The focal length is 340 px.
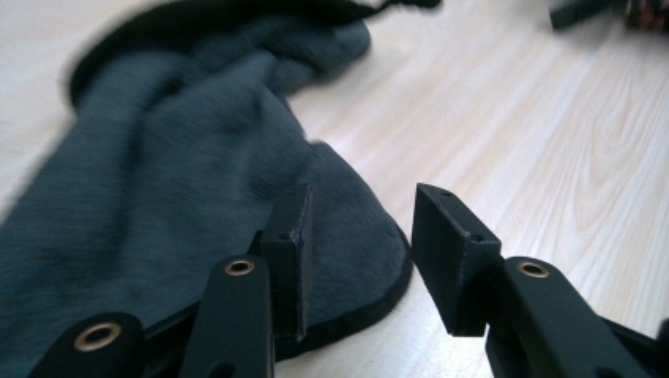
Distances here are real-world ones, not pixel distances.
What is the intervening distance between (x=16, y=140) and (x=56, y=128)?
0.059 feet

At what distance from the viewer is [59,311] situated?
12.3 centimetres

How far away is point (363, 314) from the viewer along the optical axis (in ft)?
0.491

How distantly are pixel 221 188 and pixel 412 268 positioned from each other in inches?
4.00

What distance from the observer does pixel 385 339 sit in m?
0.147

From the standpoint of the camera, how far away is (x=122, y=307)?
12.7 cm

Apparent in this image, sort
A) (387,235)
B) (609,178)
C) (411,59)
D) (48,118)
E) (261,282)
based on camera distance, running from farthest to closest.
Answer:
(411,59) → (609,178) → (48,118) → (387,235) → (261,282)

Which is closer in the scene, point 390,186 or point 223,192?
point 223,192

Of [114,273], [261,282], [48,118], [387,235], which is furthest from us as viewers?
[48,118]

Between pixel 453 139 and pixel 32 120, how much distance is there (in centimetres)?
24.6

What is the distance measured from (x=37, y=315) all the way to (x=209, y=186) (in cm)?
8.1

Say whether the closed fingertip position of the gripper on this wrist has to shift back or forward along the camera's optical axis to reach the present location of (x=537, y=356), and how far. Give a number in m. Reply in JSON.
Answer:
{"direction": "back", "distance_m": 0.062}

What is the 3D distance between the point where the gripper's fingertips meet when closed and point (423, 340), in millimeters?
74

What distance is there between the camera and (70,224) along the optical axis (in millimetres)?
146

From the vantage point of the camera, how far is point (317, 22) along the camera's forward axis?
228 millimetres

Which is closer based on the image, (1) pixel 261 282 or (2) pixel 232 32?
(1) pixel 261 282

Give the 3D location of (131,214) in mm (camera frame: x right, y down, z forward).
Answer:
(-97, 12, 162)

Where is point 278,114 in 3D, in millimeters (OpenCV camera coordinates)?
(-32, -43, 195)

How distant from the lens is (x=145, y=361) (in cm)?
5.6

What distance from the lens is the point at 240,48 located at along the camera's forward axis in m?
0.218

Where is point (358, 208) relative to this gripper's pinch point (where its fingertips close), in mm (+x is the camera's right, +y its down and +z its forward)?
(3, 2, 59)

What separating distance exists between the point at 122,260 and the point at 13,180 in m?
0.077

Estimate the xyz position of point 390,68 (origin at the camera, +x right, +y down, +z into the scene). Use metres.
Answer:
(0.042, -0.090, 0.256)

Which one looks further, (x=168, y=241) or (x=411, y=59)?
(x=411, y=59)

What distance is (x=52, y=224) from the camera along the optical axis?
5.64 inches

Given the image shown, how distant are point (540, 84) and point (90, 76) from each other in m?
0.310

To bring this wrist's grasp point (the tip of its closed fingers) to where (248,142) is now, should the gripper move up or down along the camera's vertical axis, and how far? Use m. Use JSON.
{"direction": "up", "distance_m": 0.033}
